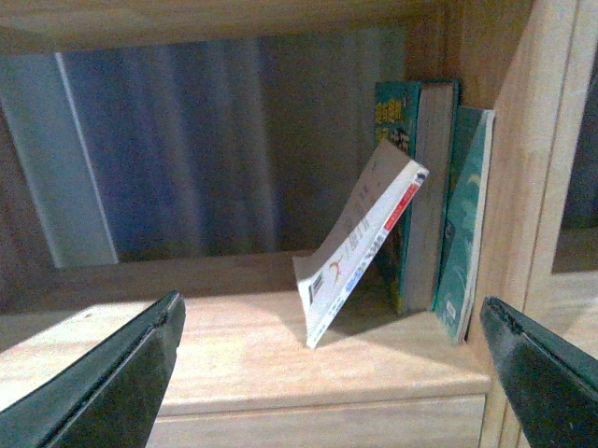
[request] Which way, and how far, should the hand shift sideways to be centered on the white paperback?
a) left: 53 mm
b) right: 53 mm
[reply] b
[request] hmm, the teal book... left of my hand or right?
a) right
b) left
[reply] a
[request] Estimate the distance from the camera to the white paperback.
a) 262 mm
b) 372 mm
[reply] b
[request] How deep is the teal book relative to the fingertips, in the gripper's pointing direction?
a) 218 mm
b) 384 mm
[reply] a
